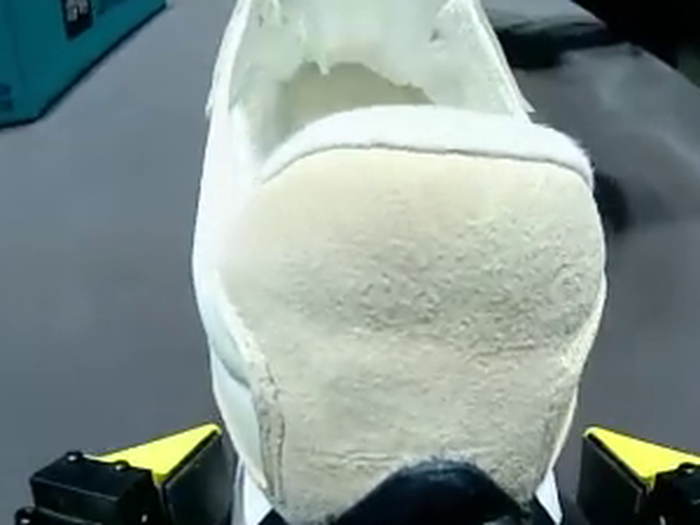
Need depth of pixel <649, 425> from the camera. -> The camera is 0.143 m from pixel <649, 425>.
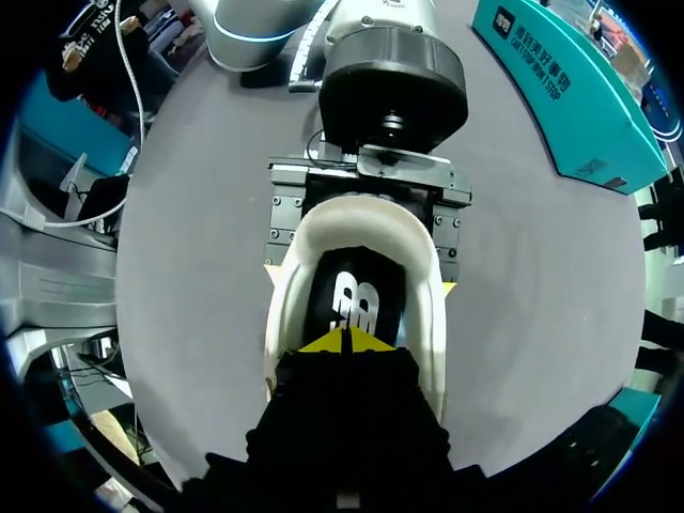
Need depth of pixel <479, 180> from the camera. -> The camera is 0.184 m from pixel <479, 180>.
